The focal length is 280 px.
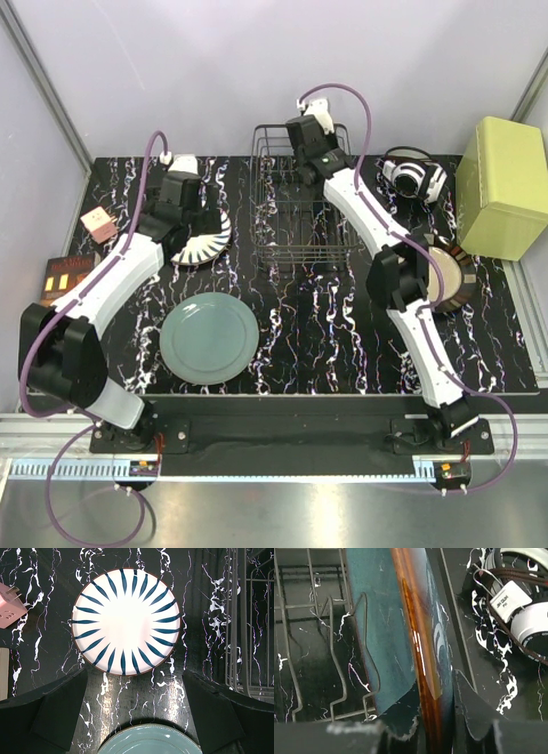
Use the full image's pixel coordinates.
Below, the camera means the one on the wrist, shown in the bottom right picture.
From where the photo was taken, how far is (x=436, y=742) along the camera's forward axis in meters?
0.093

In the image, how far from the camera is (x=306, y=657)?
287 mm

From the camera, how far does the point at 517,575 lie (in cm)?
30.7

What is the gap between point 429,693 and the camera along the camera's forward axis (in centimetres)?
9.3

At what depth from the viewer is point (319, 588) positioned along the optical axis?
303mm

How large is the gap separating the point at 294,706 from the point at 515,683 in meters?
0.256

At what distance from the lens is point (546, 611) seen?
287 mm

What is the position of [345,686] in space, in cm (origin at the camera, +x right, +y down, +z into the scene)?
(-6.4, 3.5, 28.7)

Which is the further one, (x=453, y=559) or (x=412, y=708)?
(x=453, y=559)

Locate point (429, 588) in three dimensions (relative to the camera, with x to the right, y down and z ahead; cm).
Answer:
(0.7, -2.4, 10.5)

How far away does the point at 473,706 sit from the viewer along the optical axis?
0.093m

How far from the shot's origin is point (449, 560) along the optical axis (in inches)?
14.13

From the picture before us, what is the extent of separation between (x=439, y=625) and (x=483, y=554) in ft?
1.007

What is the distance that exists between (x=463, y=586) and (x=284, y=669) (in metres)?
0.229

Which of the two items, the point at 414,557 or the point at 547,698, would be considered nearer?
the point at 414,557

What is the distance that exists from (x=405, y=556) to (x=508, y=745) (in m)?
0.072

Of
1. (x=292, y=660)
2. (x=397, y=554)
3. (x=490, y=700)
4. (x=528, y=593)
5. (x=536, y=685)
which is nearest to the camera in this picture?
(x=397, y=554)
